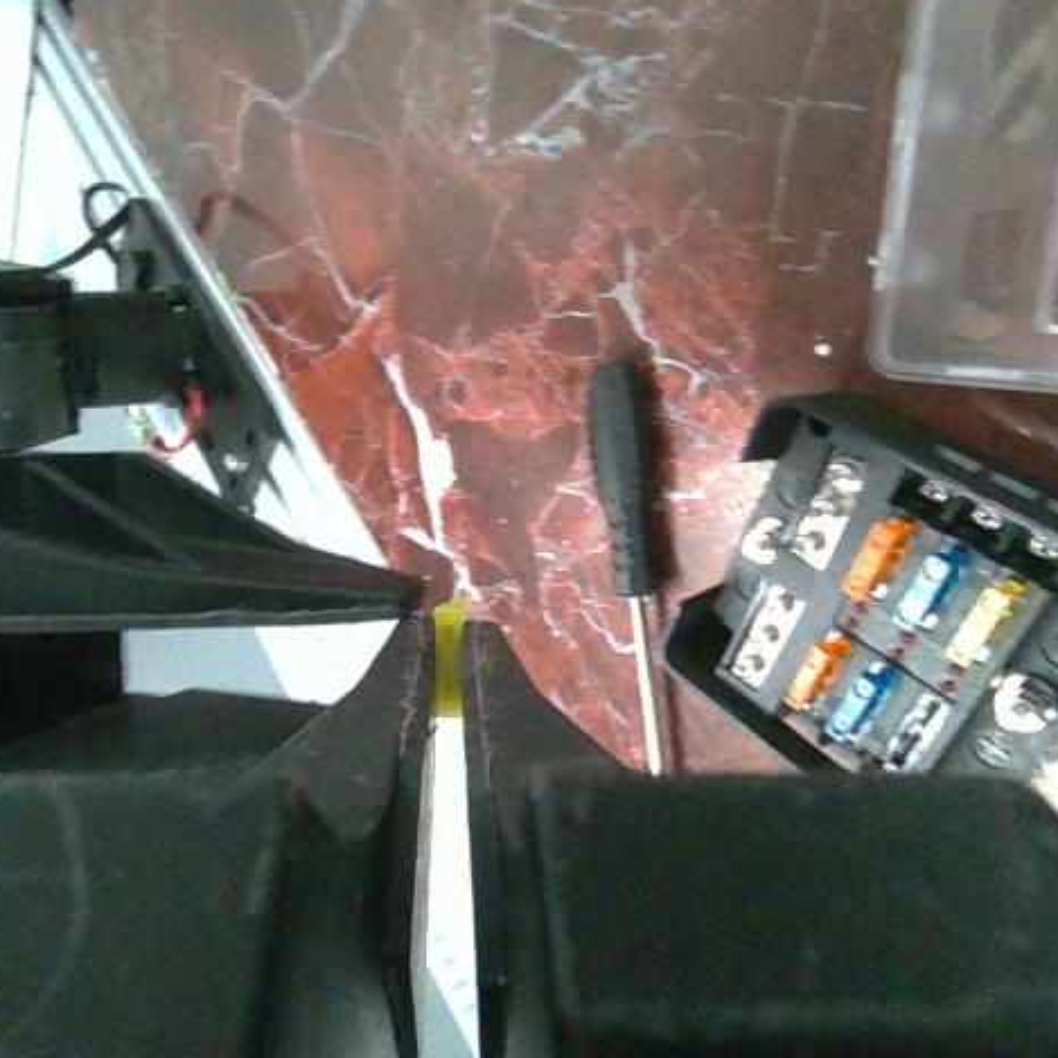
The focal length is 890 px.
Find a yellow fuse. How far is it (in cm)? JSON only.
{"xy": [998, 605], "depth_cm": 18.1}
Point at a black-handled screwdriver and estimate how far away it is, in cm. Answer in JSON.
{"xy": [621, 398], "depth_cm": 27.0}
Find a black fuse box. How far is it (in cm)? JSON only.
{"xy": [921, 612], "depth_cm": 19.2}
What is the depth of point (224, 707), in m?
0.17
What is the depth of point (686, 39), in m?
0.25
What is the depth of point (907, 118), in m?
0.19
